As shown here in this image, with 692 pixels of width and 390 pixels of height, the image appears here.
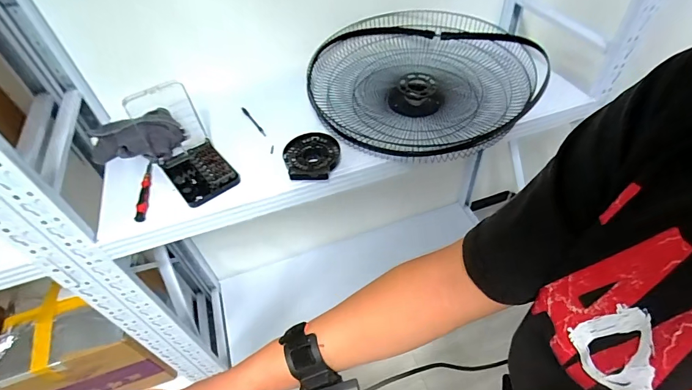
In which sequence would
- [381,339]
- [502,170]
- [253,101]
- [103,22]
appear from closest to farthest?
[381,339] → [103,22] → [253,101] → [502,170]

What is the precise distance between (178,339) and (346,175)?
65.2 centimetres

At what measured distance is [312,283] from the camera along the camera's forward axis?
5.425 ft

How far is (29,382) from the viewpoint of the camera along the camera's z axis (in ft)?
3.34

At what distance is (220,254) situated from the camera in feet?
4.61

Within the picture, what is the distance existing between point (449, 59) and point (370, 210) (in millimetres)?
746

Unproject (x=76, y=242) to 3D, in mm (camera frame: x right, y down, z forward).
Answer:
(-470, 85, 672)

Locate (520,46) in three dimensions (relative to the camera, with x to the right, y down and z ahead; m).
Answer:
(0.423, -0.357, 0.898)

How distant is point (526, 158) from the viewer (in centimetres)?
103.2

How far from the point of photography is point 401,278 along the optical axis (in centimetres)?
39.4

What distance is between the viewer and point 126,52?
3.334ft

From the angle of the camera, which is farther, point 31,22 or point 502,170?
point 502,170

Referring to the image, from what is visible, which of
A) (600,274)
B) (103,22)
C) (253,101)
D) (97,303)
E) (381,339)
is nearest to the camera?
(600,274)

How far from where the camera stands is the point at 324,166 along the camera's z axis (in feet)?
2.41

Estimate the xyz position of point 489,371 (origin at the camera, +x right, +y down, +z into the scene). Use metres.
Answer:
(0.524, 0.640, 1.307)

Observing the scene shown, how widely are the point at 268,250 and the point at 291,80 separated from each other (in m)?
0.68

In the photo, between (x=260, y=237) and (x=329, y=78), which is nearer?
(x=329, y=78)

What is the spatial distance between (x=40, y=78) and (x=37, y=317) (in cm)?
70.0

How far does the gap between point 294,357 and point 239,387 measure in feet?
0.20

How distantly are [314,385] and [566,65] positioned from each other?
1200 mm

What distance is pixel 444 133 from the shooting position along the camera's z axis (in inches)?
32.01

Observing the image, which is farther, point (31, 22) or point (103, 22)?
point (103, 22)

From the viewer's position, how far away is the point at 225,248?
54.93 inches
